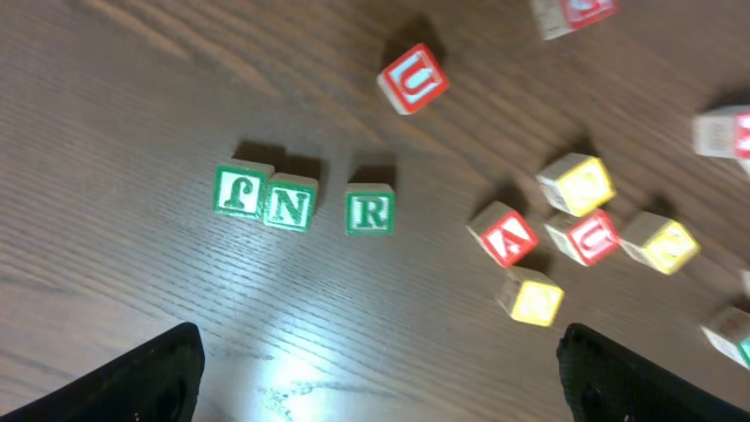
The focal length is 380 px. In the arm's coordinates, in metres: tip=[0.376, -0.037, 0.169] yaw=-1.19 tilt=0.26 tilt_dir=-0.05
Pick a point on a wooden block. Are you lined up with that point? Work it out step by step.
Wooden block: at (574, 181)
Spot straight below the gripper: (349, 213)
Offset right in the image ≈ 0.146 m
Offset up in the image ≈ 0.021 m
Image right, in the arm's axes = (cos(yaw), sin(yaw)) = (cos(-1.19), sin(-1.19)) = (0.372, -0.928)
Image up, in the arm's axes = (-sin(yaw), cos(yaw)) = (0.928, 0.372)
Move = offset right × image right + offset up × image up = 0.146 × (0.372, -0.928) + 0.021 × (0.928, 0.372) = (0.074, -0.128) m
New position = tip + move = (0.376, -0.037) + (0.074, -0.128) = (0.450, -0.165) m
Distance to move = √(0.074² + (-0.128)²) = 0.148 m
Lined up (within 0.02 m)? 0.148 ≥ 0.02, so no
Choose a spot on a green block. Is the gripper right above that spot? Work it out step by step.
Green block: at (370, 197)
Spot straight below the gripper: (349, 213)
Offset right in the image ≈ 0.013 m
Offset up in the image ≈ 0.011 m
Image right, in the arm's axes = (cos(yaw), sin(yaw)) = (cos(-1.19), sin(-1.19)) = (0.372, -0.928)
Image up, in the arm's axes = (-sin(yaw), cos(yaw)) = (0.928, 0.372)
Move = offset right × image right + offset up × image up = 0.013 × (0.372, -0.928) + 0.011 × (0.928, 0.372) = (0.015, -0.008) m
New position = tip + move = (0.376, -0.037) + (0.015, -0.008) = (0.391, -0.045) m
Distance to move = √(0.015² + (-0.008)²) = 0.017 m
Lined up (within 0.02 m)? 0.017 < 0.02, so yes
